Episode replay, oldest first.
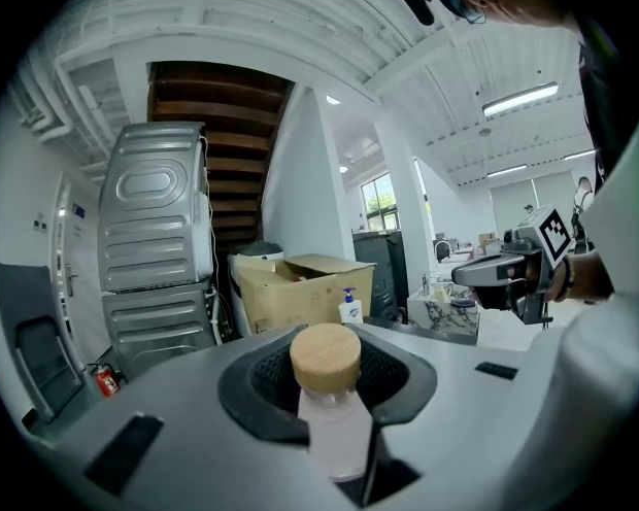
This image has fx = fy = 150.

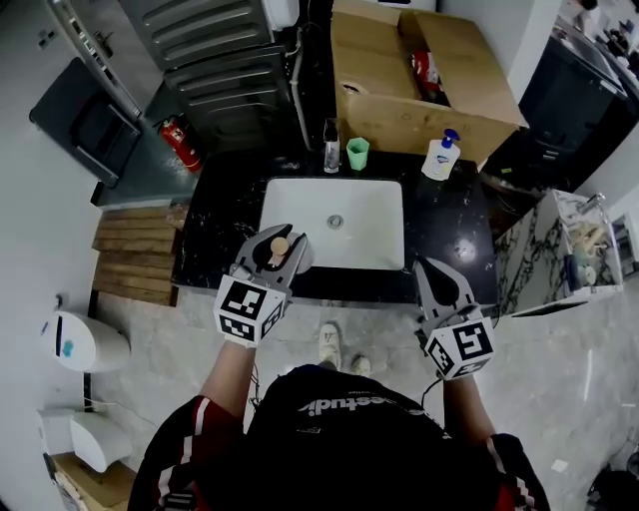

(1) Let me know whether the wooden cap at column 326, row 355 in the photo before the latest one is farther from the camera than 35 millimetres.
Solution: Yes.
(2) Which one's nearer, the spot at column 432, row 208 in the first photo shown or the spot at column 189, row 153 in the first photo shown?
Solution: The spot at column 189, row 153 in the first photo shown.
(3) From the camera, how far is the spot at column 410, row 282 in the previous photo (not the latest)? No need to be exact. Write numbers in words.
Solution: One thousand four hundred sixty millimetres.
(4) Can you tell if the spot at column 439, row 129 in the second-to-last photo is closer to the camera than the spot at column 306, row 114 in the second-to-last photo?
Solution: No.
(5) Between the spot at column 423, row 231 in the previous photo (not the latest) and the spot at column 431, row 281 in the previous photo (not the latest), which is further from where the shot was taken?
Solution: The spot at column 423, row 231 in the previous photo (not the latest).
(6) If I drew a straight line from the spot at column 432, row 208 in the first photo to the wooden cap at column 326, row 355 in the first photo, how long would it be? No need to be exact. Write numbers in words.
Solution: Five thousand six hundred sixty-two millimetres.
